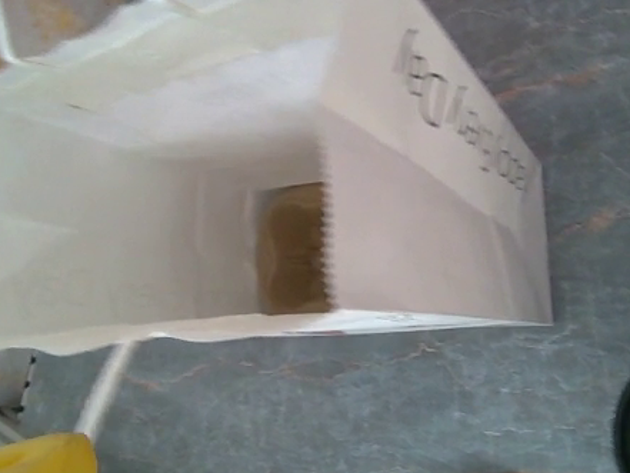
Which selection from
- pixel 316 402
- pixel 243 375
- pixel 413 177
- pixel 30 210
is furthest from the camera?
pixel 243 375

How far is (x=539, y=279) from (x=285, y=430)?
9.61 inches

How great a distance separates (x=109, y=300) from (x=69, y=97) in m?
0.112

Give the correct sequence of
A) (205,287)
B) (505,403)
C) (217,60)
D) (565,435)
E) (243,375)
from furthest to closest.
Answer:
(243,375) > (205,287) > (505,403) > (565,435) > (217,60)

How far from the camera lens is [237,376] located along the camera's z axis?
49.5cm

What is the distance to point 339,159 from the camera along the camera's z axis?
0.479 ft

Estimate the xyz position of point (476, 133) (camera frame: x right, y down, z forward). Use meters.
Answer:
(0.074, -0.047, 0.251)

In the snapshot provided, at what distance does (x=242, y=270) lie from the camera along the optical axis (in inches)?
17.59

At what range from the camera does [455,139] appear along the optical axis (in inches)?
9.03

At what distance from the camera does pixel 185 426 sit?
0.522m

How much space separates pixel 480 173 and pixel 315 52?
9.6 cm

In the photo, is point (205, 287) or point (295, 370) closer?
point (205, 287)

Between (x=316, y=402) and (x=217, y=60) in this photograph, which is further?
(x=316, y=402)

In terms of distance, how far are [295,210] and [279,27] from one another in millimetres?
269

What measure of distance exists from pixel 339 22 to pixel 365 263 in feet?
0.212

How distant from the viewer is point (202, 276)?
0.397m

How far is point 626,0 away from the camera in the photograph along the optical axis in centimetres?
35.5

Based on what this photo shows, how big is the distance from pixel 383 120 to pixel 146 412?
18.34 inches

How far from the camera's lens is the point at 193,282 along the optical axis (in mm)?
389

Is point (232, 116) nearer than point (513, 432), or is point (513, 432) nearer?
point (232, 116)

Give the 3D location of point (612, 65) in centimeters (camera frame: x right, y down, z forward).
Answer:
(19.8, -11.5, 35.5)

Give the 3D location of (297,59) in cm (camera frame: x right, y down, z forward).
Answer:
(-0.7, -7.3, 23.4)

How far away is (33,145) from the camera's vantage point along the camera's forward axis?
28.8 cm
